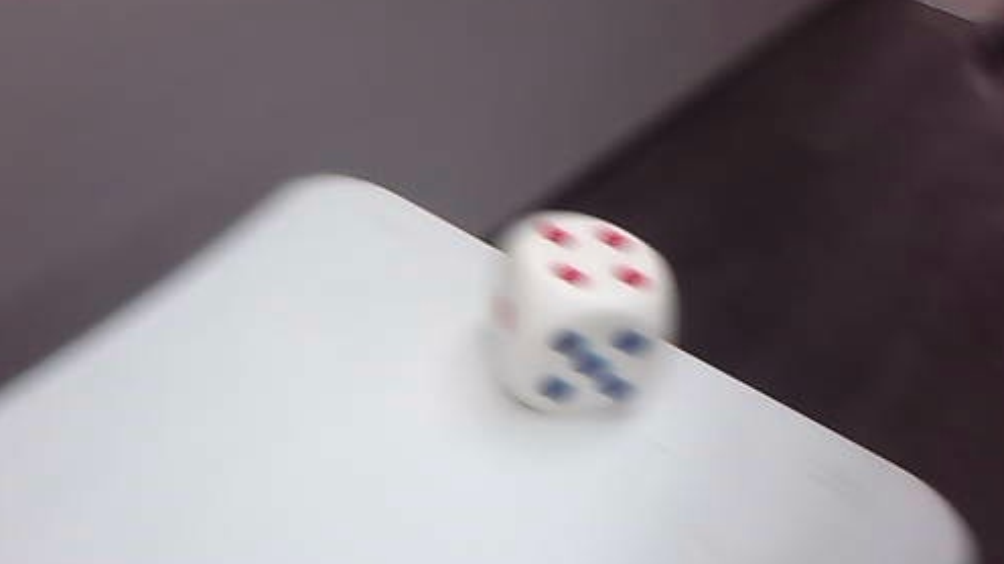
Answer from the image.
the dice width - 10 centimetres.
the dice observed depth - 47 centimetres.
